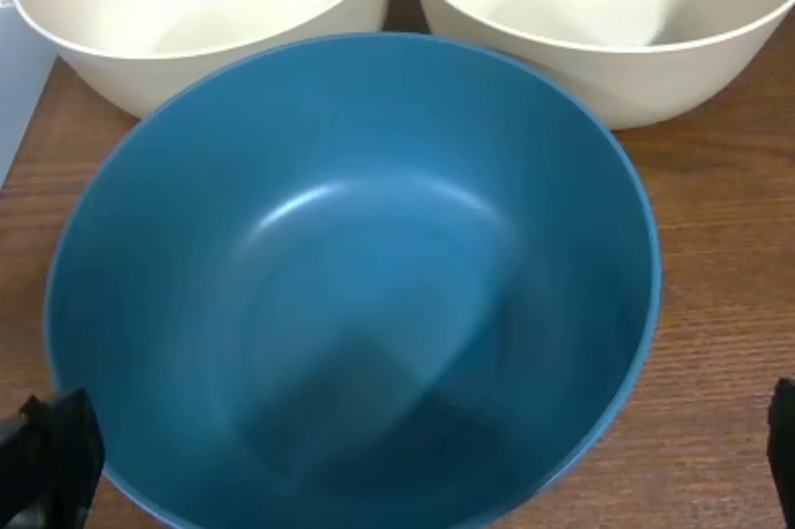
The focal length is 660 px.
Q: How far ahead of your fingertips is the blue bowl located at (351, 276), counting only the way the gripper faces (inches)?
A: 5.3
Q: gripper to the blue bowl: go left or go right?
A: left
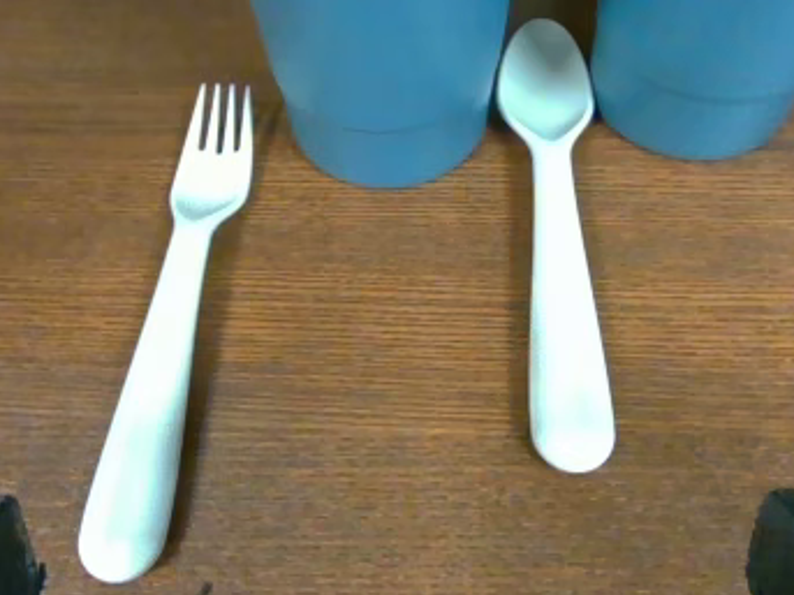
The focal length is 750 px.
Q: How far ahead of your fingertips is the spoon, counting only the way the gripper faces (inches)?
A: 5.3
Q: gripper to the spoon: go left or go right?
A: right
